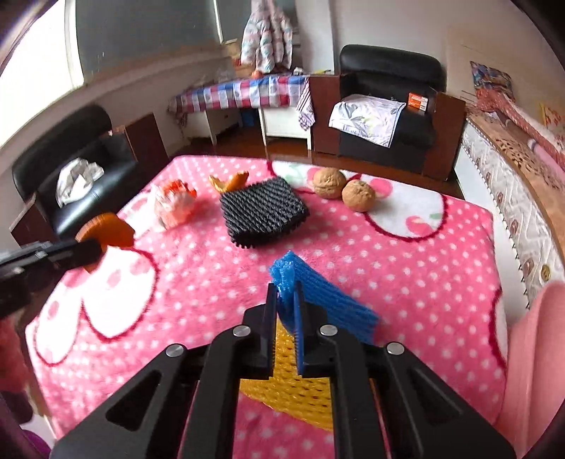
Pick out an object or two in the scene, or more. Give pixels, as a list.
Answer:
- blue foam net sleeve [318, 300]

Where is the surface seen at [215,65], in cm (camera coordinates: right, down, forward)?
(-72.1, -178.5, 172.3)

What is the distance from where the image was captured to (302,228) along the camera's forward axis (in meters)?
0.22

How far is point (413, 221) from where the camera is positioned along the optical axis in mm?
209

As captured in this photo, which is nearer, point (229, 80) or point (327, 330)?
point (327, 330)

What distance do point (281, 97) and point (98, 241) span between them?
1.41 m

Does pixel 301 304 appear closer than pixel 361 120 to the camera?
Yes

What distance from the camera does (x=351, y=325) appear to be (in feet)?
0.42

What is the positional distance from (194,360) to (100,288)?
0.720 ft

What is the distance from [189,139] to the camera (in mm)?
1863

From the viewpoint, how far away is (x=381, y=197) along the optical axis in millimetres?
234

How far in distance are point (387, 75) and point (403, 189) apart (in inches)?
61.45

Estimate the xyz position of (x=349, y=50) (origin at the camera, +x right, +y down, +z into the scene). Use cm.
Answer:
(50.7, -141.3, 118.6)

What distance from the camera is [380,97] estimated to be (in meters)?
1.22

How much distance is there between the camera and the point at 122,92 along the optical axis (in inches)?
41.40

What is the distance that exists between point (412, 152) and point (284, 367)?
1.30 m

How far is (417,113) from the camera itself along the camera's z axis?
986mm

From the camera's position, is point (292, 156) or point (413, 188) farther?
point (292, 156)
